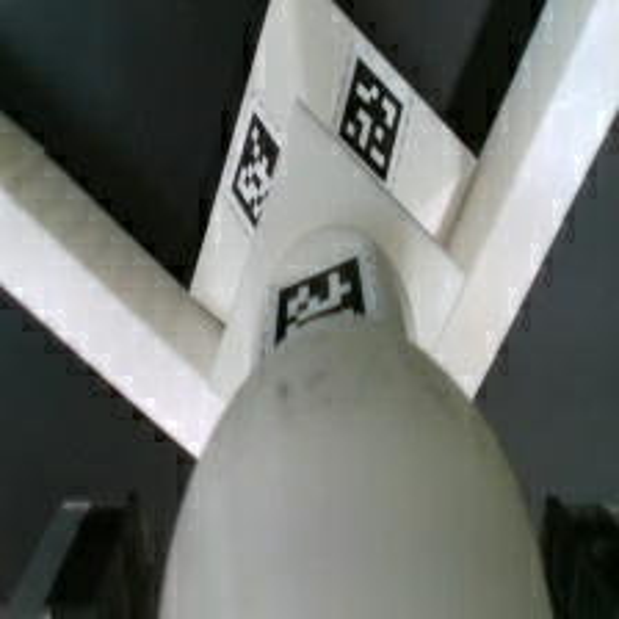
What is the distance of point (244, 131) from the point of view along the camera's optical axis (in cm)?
16.6

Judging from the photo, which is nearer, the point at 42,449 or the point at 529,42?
the point at 529,42

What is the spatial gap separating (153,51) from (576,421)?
0.208 m

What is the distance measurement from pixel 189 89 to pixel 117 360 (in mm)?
65

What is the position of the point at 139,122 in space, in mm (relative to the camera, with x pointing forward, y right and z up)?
(175, -70, 41)

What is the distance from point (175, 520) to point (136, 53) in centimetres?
12.6

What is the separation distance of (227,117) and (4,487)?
0.512 feet

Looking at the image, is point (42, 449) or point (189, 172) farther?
point (42, 449)

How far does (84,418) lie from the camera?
20.6cm

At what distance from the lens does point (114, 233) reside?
177 millimetres

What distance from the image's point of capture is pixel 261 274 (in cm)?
12.3

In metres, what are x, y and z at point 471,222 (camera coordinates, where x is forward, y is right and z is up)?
(0.164, 0.059, 0.017)

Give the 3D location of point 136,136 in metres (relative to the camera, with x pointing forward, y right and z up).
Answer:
(0.177, -0.071, 0.038)

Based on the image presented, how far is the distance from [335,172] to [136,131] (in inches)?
3.91

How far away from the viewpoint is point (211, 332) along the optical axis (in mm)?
183

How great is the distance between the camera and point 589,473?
21.3 centimetres

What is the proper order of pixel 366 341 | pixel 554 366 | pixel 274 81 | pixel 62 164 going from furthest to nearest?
1. pixel 554 366
2. pixel 62 164
3. pixel 274 81
4. pixel 366 341

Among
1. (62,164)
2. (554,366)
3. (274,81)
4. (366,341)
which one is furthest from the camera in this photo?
(554,366)

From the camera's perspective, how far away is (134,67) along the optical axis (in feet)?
0.560

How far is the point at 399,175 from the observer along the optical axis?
0.159 m

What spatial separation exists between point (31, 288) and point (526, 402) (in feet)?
0.681

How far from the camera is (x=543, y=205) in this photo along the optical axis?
15.1 cm

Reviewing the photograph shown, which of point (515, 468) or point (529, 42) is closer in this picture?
point (529, 42)
